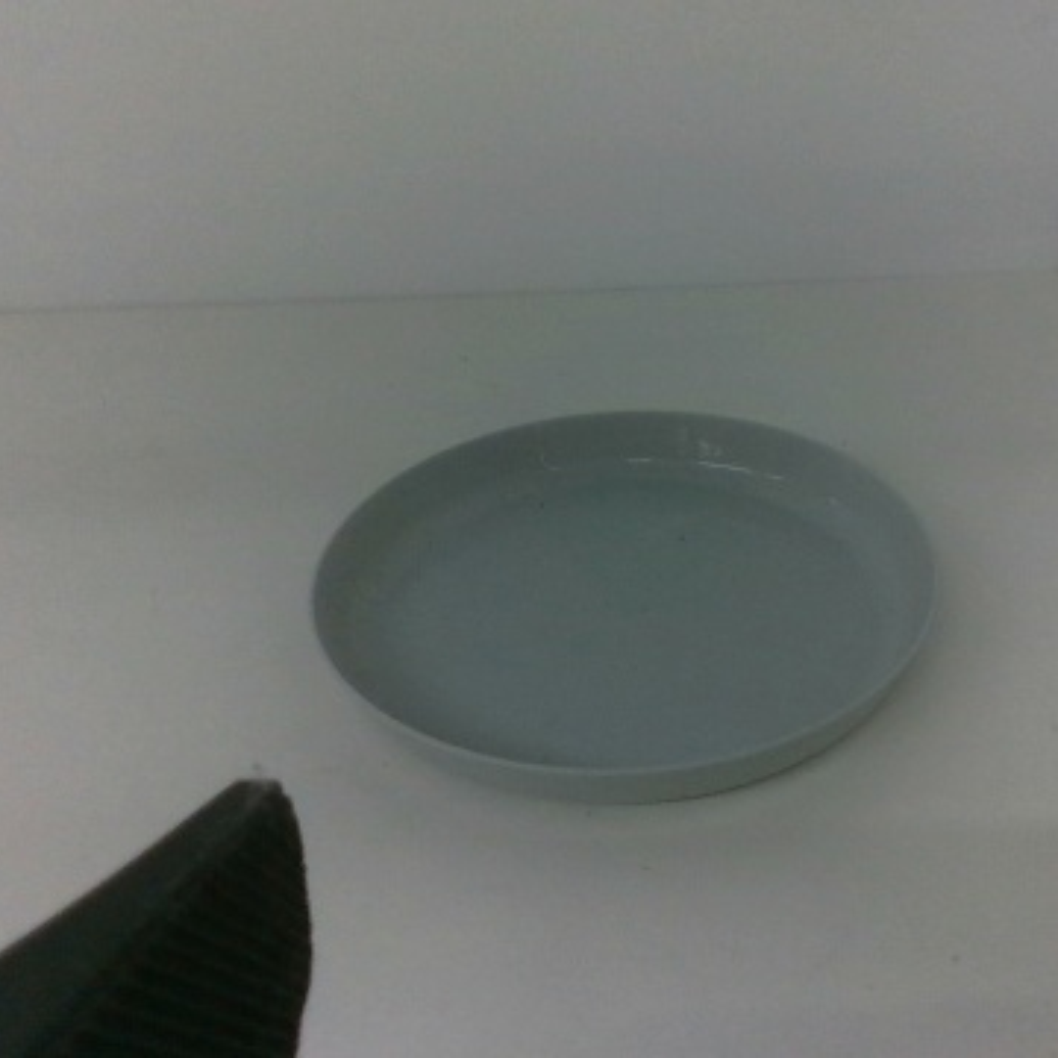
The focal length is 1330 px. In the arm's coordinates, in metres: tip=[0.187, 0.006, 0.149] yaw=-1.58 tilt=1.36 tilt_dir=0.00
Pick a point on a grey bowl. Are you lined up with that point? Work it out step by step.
Grey bowl: pixel (624, 598)
Going straight down, the gripper lands: below the image
Gap right in the image ~ -0.014 m
Gap up in the image ~ 0.250 m
Image right, in the arm's axes = (cos(yaw), sin(yaw)) = (cos(-1.58), sin(-1.58)) = (-0.009, -1.000)
Image up, in the arm's axes = (-sin(yaw), cos(yaw)) = (1.000, -0.009)
Move = gap right * image right + gap up * image up = -0.014 * (-0.009, -1.000) + 0.250 * (1.000, -0.009) = (0.250, 0.012) m
Target = tip + move = (0.187, 0.006) + (0.250, 0.012) = (0.437, 0.018) m
Distance to move = sqrt(0.250**2 + 0.012**2) = 0.250 m
Lined up (within 0.02 m)? 0.250 >= 0.02, so no
